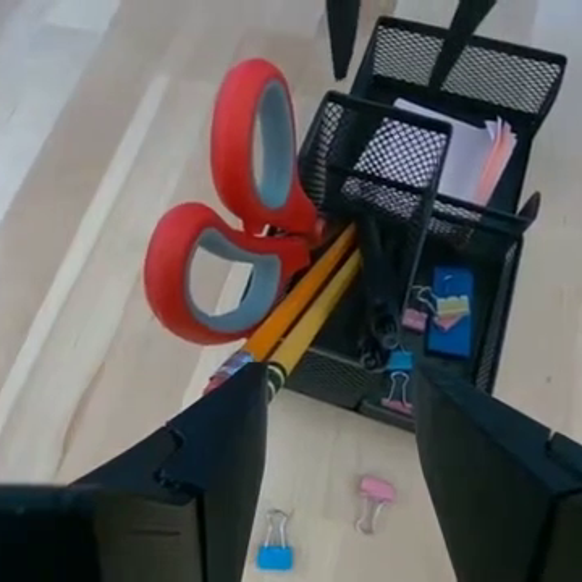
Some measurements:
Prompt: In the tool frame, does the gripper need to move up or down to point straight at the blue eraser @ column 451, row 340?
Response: Shift down.

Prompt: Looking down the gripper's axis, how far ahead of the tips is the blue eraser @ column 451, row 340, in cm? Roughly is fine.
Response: 15 cm more.

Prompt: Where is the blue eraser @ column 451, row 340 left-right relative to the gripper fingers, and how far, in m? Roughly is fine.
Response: Roughly 0.07 m to the right.

